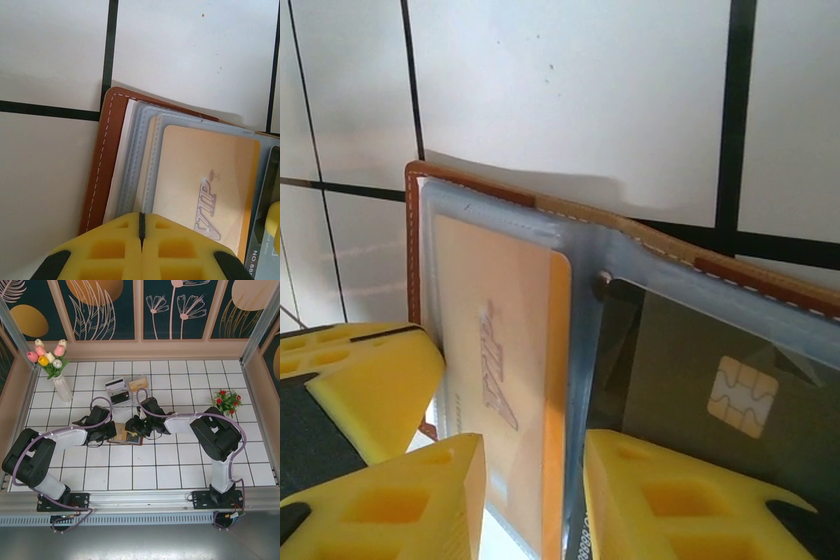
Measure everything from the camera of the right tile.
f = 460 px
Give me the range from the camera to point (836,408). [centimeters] 6.4 cm
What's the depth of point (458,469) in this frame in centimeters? 7.2 cm
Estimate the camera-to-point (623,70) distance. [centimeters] 8.6 cm
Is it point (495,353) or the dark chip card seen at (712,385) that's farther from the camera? Point (495,353)
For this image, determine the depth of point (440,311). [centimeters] 13.7 cm
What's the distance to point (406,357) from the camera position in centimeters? 12.9 cm
